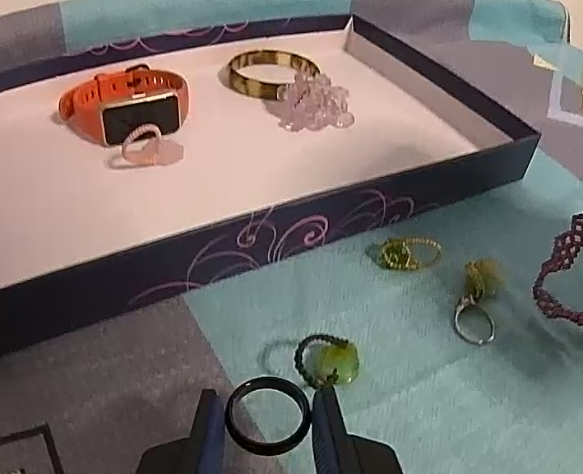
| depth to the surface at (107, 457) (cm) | 13.6 |
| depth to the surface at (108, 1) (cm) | 33.4 |
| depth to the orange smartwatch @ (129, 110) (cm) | 24.3 |
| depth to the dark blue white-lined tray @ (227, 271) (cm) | 19.2 |
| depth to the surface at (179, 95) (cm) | 25.5 |
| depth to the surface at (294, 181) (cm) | 24.5 |
